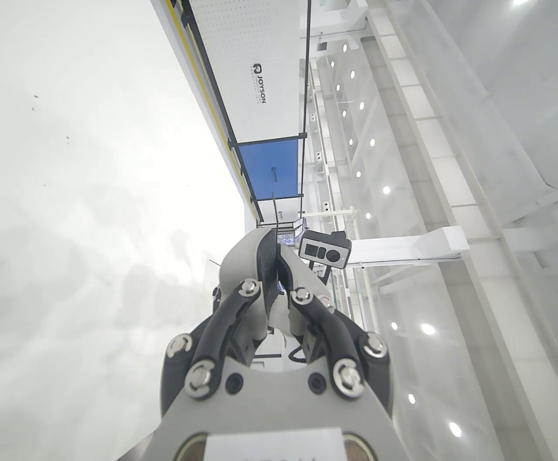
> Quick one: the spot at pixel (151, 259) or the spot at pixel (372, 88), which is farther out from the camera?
The spot at pixel (372, 88) is farther.
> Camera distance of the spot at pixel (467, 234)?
That's 9.1 ft.
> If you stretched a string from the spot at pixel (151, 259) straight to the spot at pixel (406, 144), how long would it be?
I'd say 16.4 ft.
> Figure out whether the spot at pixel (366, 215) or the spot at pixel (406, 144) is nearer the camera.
Pretty sure it's the spot at pixel (406, 144).
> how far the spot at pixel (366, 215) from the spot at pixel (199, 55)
It comes to 15.3 ft.
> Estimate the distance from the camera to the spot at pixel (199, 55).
I'd say 5.4 ft.
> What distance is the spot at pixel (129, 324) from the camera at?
Roughly 0.7 ft.
